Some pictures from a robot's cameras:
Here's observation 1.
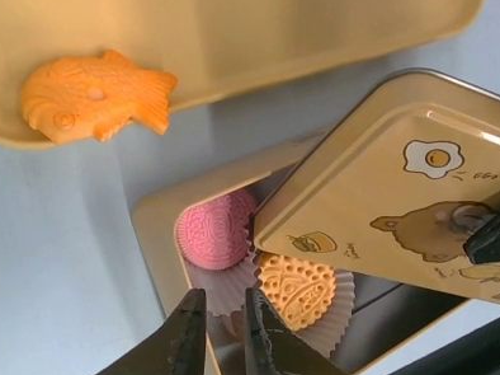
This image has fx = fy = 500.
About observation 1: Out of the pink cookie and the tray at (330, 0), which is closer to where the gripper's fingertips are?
The pink cookie.
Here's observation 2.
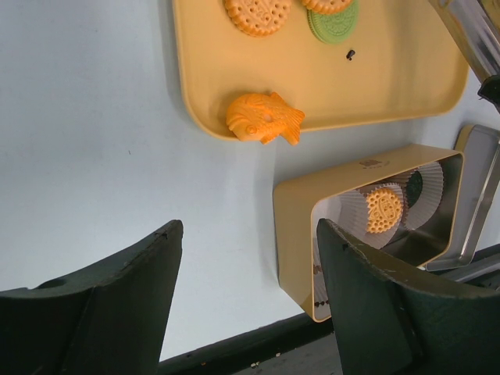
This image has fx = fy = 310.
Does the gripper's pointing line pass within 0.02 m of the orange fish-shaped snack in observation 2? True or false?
True.
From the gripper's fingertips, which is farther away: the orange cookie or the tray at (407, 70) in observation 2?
The tray.
